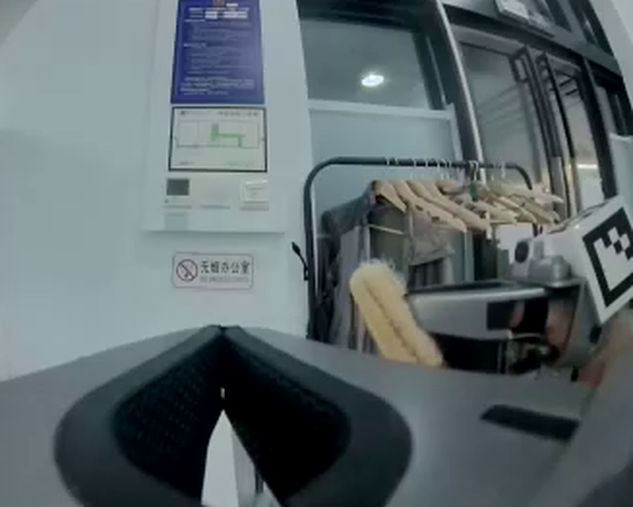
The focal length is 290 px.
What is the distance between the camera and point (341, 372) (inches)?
3.3 in
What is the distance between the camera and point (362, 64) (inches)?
56.4 in
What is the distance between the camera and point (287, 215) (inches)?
34.3 in
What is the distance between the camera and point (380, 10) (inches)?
55.4 in
